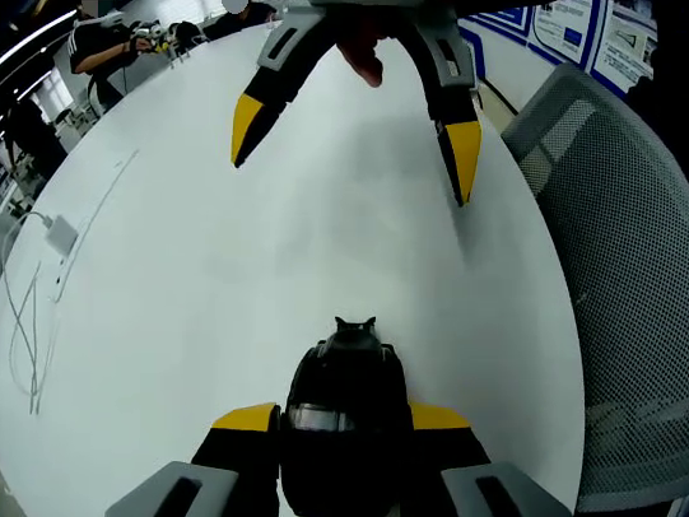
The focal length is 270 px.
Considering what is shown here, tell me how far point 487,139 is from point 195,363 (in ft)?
1.276

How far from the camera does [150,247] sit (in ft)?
0.742

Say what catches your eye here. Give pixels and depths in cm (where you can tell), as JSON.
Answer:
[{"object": "grey mesh chair", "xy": [636, 292]}, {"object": "black tape measure", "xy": [344, 411], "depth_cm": 7.6}]

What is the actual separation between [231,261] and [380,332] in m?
0.131

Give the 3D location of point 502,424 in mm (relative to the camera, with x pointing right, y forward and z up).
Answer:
(108, 134, -110)

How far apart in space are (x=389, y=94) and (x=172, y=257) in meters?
0.360

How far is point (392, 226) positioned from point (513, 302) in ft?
0.380

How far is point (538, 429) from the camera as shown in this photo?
4.95 inches

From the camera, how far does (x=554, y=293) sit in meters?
0.177

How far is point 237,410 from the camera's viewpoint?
0.294ft

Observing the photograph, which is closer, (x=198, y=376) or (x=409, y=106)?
(x=198, y=376)

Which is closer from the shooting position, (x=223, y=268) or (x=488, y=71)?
(x=223, y=268)

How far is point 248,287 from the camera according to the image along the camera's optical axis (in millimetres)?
195

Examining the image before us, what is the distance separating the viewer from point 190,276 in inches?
8.01

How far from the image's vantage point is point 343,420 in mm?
75

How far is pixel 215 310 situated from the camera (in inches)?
7.33

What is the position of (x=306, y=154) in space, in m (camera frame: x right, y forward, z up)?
(-0.041, 0.276, 0.113)

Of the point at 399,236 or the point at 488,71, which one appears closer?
the point at 399,236
